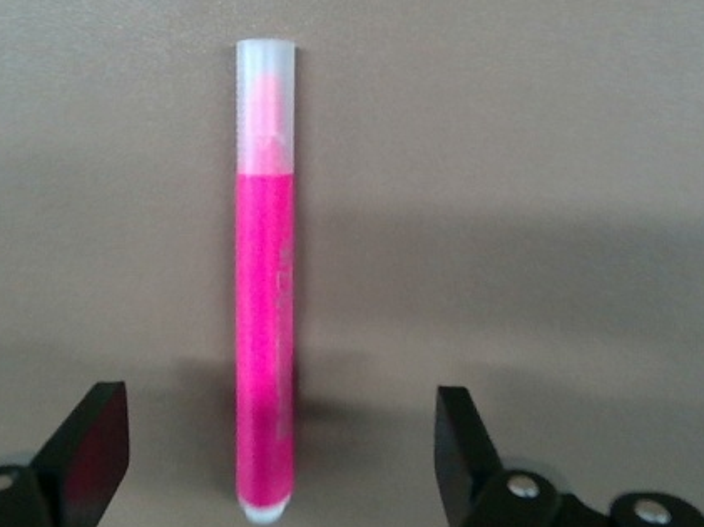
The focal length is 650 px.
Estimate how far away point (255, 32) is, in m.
0.177
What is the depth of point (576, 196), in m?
0.179
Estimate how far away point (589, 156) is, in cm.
17.8
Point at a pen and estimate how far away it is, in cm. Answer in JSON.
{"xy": [266, 293], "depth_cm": 17.2}
